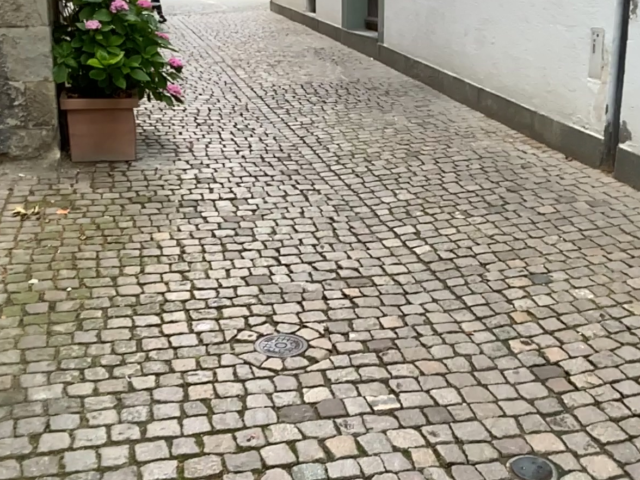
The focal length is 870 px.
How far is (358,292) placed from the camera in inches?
140

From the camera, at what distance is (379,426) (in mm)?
2624

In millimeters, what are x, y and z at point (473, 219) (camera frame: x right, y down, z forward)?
(775, -106, 4378)

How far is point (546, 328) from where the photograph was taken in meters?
3.24

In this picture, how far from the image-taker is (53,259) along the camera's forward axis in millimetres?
3809

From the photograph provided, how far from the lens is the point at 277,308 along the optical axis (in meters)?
3.40

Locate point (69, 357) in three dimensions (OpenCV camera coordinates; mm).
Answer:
(-847, 397, 2968)

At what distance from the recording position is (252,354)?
3.05 meters

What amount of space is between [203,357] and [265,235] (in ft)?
4.10

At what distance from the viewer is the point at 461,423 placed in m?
2.66

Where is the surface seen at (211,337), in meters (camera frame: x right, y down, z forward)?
(-0.39, 0.35, 3.15)

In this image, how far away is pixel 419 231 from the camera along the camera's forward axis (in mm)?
4237

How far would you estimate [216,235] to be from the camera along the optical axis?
13.6 ft
